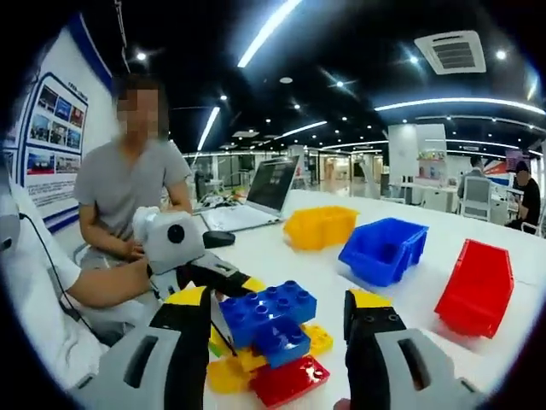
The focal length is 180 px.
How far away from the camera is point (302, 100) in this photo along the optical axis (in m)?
3.514

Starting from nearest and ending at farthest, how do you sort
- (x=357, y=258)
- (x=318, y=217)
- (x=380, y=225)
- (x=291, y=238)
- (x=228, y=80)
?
(x=357, y=258) → (x=380, y=225) → (x=291, y=238) → (x=318, y=217) → (x=228, y=80)

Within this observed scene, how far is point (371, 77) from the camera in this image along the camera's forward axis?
223.2 cm

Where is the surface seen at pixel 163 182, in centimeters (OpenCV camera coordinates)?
(-45.1, -9.6, 60.9)

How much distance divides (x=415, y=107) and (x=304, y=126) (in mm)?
3167

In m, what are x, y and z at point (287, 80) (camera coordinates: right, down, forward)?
(0.201, -2.296, 2.709)

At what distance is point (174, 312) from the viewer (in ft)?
0.225

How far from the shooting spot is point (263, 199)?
0.760 metres

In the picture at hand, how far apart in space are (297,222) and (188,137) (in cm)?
586.3

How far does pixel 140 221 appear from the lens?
0.166 meters

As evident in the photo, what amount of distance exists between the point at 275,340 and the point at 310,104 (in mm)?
4437

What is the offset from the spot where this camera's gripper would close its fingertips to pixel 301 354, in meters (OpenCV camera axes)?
(0.006, 0.048, -0.034)

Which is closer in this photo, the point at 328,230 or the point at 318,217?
the point at 328,230

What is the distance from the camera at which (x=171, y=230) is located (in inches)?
6.82

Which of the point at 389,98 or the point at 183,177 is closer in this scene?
the point at 183,177

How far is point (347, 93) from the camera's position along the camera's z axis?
9.808 feet

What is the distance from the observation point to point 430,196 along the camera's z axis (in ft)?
6.895

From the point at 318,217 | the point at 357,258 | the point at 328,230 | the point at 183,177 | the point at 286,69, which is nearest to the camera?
the point at 357,258

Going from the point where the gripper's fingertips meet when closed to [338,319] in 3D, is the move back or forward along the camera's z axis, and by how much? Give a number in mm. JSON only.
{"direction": "forward", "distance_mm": 62}

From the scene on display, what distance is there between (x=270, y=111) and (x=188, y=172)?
4.110 m

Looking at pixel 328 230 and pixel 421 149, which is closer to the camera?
pixel 328 230

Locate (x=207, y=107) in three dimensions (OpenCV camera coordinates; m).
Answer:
(-1.627, -2.334, 3.552)

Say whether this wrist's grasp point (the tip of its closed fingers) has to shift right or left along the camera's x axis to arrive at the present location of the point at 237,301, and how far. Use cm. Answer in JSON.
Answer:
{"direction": "left", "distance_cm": 4.0}

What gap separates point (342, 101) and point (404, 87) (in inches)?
59.26

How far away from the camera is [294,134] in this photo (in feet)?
16.705

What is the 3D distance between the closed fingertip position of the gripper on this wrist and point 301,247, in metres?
0.292

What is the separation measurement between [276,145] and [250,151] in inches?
33.23
